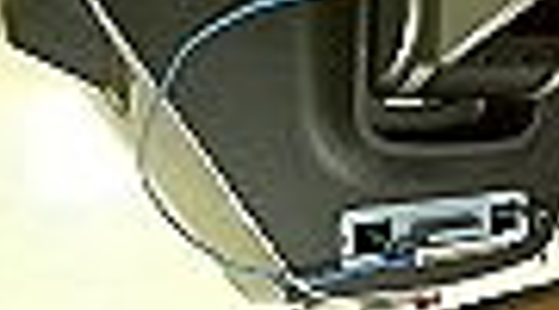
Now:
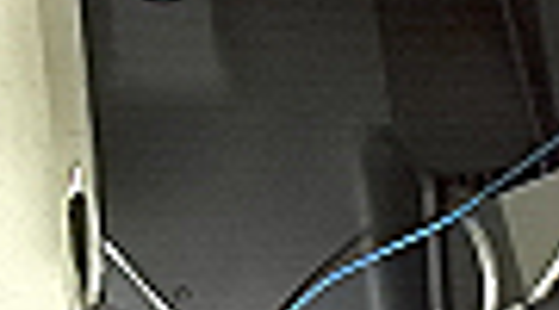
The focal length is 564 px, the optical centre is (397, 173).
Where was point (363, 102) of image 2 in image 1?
out of view
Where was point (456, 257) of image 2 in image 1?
out of view
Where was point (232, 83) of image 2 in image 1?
out of view
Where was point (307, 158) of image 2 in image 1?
out of view
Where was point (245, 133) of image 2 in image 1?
out of view
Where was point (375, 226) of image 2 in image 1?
out of view
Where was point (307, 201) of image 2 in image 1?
out of view
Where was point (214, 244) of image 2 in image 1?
out of view
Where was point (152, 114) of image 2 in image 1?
out of view
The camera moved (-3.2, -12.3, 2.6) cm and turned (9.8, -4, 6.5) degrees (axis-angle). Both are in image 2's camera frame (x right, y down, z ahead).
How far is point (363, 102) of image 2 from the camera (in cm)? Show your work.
In image 1: out of view, so can't triangulate
Depth ≈ 46.2 cm
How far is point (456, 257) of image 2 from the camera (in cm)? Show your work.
In image 1: out of view, so can't triangulate
Depth ≈ 41.7 cm
